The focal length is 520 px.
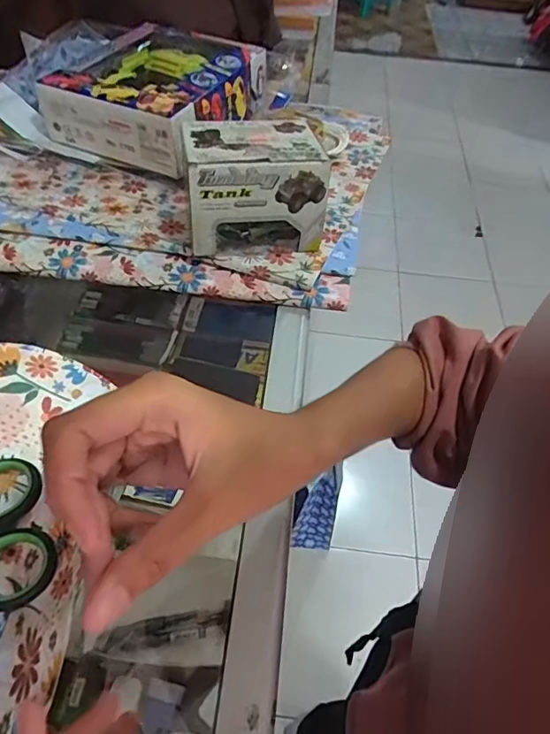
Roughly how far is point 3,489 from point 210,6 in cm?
72.8

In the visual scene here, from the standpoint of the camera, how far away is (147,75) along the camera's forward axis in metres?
0.578

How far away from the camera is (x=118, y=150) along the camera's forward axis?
0.542m

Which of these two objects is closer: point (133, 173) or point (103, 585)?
point (103, 585)

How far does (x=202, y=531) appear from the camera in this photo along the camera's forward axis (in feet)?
0.620

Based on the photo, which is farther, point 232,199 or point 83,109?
point 83,109

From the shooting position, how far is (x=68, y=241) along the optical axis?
1.551 feet

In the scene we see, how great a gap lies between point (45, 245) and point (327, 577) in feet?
3.756

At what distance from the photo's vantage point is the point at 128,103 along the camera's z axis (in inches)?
19.71

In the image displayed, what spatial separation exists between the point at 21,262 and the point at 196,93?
242 millimetres

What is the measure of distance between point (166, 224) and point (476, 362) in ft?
1.005

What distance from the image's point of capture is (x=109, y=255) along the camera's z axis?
0.466 m

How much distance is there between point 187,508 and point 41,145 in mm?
530

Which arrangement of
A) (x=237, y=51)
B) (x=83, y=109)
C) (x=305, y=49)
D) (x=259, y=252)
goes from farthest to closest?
(x=305, y=49)
(x=237, y=51)
(x=83, y=109)
(x=259, y=252)

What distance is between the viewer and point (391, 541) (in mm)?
1381

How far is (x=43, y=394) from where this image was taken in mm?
274

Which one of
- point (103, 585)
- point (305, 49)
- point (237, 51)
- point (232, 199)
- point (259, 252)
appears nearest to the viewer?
point (103, 585)

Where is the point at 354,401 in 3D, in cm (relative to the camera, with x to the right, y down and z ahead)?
(4.9, 2.2, 31.8)

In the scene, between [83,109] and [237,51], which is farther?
[237,51]

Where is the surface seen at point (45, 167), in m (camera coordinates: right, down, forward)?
(-0.248, -0.216, 0.558)

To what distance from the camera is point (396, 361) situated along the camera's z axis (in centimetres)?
38.5

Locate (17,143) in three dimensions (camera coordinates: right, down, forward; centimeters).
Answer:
(-28.4, -24.6, 56.9)

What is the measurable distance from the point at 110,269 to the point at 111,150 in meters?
0.169
